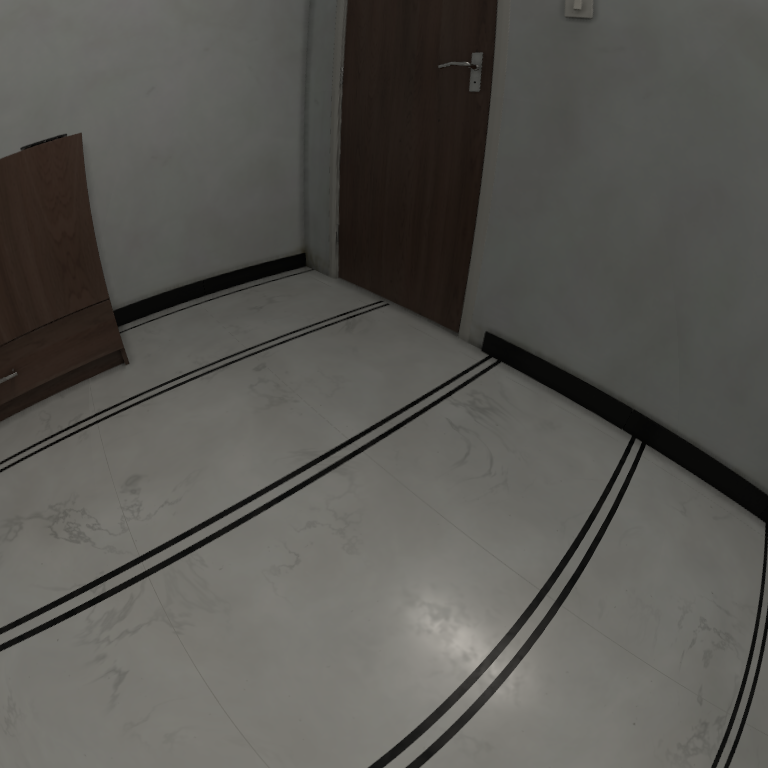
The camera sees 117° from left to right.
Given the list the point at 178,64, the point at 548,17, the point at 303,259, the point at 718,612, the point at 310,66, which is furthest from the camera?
the point at 303,259

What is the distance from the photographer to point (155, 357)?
1244 millimetres

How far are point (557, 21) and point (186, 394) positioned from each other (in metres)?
1.624

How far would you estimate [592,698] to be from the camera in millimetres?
438

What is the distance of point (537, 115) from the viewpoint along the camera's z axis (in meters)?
0.850

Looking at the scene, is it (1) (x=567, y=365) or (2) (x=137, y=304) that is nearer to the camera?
(1) (x=567, y=365)

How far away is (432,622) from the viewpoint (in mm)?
594

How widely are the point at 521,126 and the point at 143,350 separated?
1569 mm

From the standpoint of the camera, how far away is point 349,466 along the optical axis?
903 mm

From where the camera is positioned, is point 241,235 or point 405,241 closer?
point 405,241

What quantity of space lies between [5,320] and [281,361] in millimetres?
1009

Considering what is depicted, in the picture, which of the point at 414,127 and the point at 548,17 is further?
the point at 414,127

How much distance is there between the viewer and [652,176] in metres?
0.702

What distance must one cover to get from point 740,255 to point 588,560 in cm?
84.9

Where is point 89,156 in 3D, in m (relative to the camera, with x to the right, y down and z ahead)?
(-1.187, -0.917, 0.983)

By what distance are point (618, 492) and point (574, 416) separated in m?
0.315

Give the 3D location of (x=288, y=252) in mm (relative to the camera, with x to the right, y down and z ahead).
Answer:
(-528, -727, 1944)

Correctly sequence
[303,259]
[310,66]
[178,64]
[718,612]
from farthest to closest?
[303,259]
[310,66]
[178,64]
[718,612]

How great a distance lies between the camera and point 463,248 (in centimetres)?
128.6

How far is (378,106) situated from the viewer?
1.253m

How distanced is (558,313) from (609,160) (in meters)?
0.510

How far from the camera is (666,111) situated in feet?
1.908

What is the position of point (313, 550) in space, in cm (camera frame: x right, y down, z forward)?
(-14.4, 34.1, 70.9)
